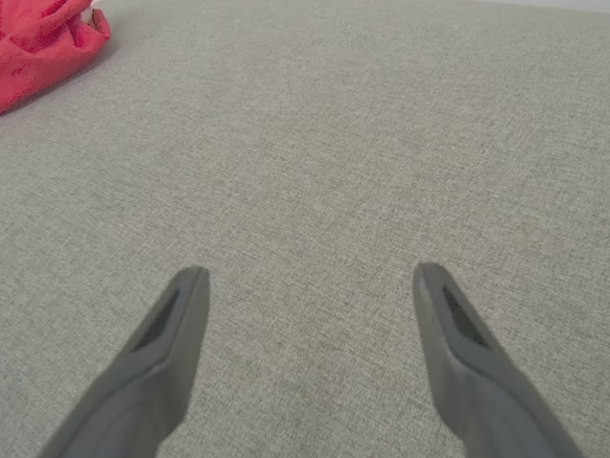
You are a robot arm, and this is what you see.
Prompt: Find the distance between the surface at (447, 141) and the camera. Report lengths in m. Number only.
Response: 0.240

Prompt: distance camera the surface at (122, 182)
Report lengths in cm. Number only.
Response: 27.5

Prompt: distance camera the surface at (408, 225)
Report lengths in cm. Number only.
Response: 20.9

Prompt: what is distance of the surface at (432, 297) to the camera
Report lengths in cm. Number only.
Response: 9.8

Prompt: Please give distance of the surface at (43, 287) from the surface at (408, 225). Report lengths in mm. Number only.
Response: 169

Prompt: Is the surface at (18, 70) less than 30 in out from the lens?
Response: yes

